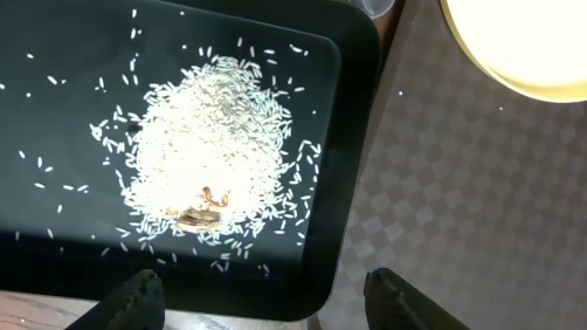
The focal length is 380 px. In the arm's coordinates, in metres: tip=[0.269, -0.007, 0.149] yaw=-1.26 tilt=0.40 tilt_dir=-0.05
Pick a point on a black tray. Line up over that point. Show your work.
Black tray: pixel (62, 21)
Going straight down, the gripper lands at: (225, 186)
Gap right in the picture ≈ -0.097 m
Gap up in the picture ≈ 0.100 m
Picture right, in the arm's axes = (cos(yaw), sin(yaw)) = (cos(-1.26), sin(-1.26)) = (0.306, -0.952)
Picture up, in the arm's axes = (-sin(yaw), cos(yaw)) = (0.952, 0.306)
Move = gap right · picture right + gap up · picture up = -0.097 · (0.306, -0.952) + 0.100 · (0.952, 0.306) = (0.066, 0.123) m
Target = tip + move = (0.269, -0.007) + (0.066, 0.123) = (0.335, 0.116) m
Length of the move = √(0.066² + 0.123²) = 0.140 m
Lined up before moving (within 0.02 m)? 0.140 ≥ 0.02, so no
